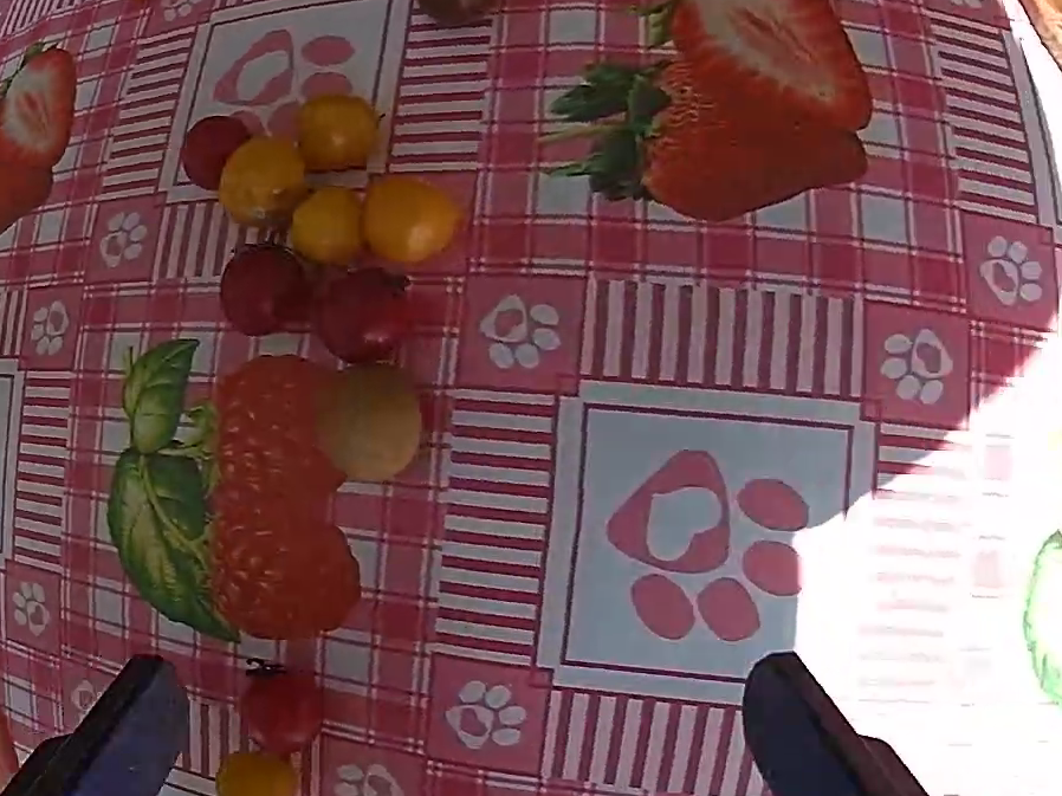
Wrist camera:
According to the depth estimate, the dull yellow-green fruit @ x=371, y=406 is 160 mm from the camera.
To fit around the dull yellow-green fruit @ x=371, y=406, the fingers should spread 24 mm.
